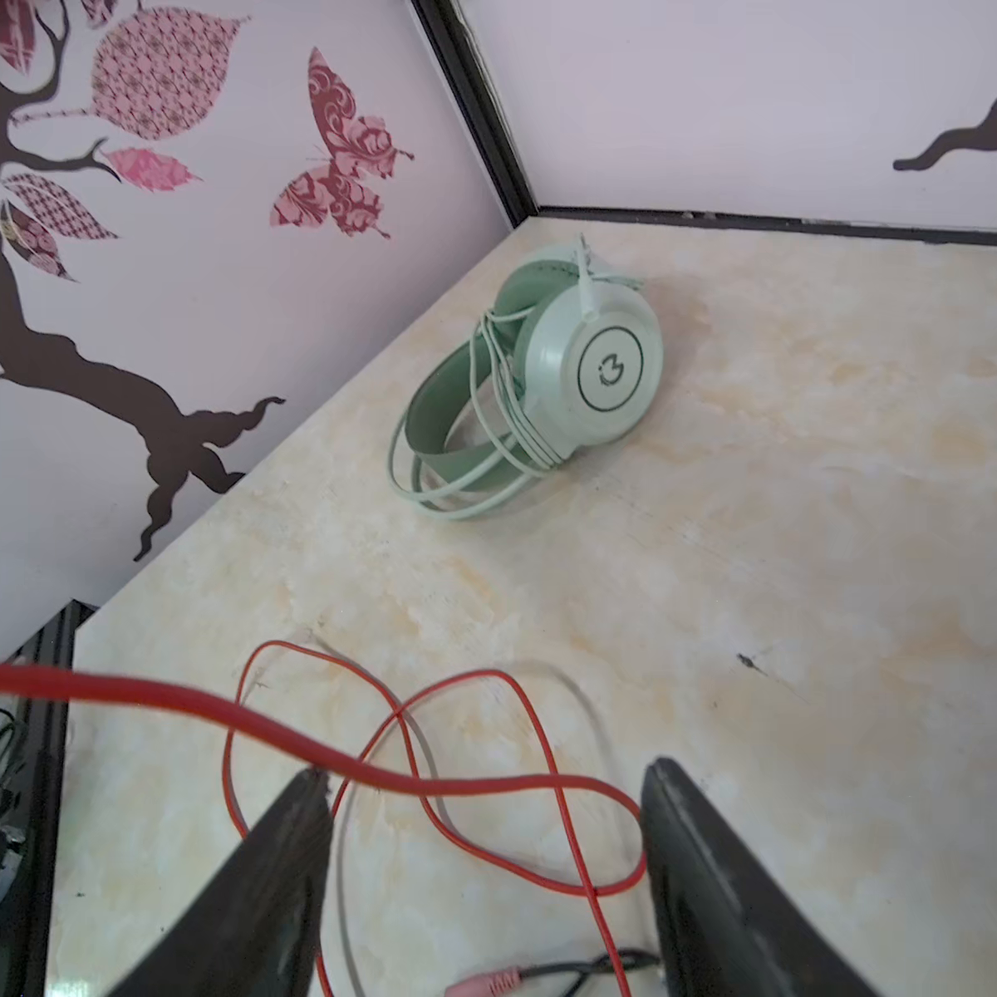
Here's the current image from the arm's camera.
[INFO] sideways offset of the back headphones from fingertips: right: 53 millimetres
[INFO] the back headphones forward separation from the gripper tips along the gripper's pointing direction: 271 millimetres
